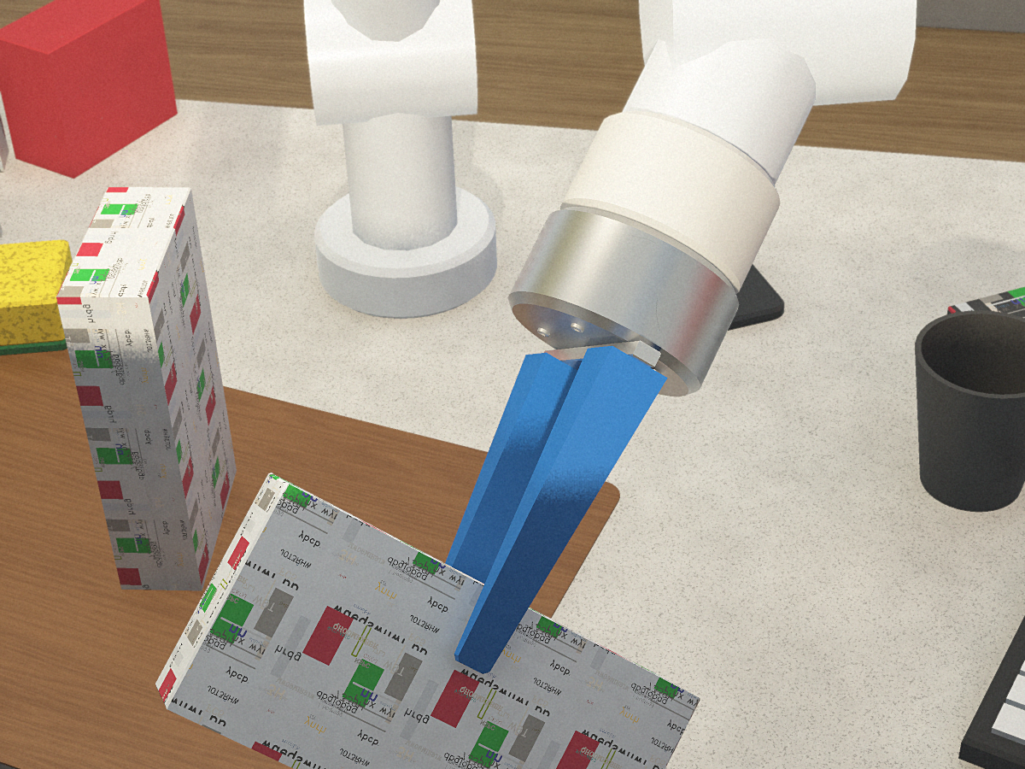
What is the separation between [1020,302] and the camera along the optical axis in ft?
3.106

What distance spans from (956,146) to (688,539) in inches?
92.09

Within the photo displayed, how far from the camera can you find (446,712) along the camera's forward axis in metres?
0.605

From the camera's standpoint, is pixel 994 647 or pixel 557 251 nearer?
pixel 557 251

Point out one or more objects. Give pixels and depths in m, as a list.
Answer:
- box (380,667): 0.597 m

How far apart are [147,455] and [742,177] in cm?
31.6

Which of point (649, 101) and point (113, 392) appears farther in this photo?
point (113, 392)

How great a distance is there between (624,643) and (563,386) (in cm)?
19.2

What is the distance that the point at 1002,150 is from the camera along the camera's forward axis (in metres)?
3.032

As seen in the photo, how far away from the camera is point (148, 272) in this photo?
75.5 cm

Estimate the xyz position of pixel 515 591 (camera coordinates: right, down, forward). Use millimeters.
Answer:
(1, 71, 600)

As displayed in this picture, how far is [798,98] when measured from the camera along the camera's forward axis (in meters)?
0.645

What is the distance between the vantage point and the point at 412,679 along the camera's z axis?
0.601 metres

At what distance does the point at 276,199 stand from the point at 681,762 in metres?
0.526

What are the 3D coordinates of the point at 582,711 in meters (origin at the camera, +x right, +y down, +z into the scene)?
(0.024, 0.115, 0.619)

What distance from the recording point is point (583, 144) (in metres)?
1.182

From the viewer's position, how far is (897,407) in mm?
943
